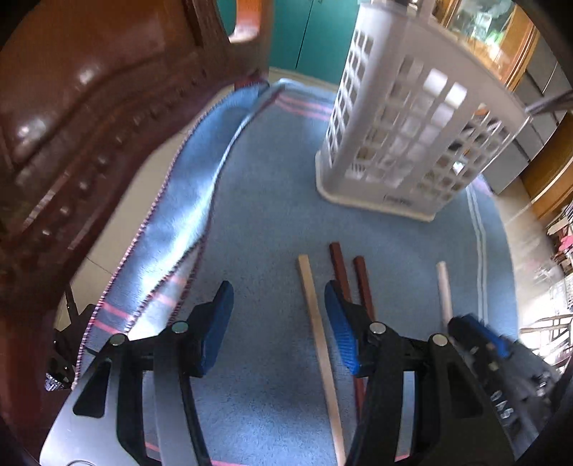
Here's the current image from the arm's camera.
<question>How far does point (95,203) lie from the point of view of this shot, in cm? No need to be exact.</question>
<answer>7</answer>
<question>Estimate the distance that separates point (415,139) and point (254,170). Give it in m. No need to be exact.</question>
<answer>0.12</answer>
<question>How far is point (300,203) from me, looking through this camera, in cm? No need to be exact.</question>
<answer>17</answer>
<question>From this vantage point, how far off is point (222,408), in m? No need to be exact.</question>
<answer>0.09</answer>
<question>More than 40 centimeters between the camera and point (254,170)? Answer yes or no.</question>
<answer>no</answer>
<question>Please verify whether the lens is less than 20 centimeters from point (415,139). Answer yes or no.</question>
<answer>yes</answer>
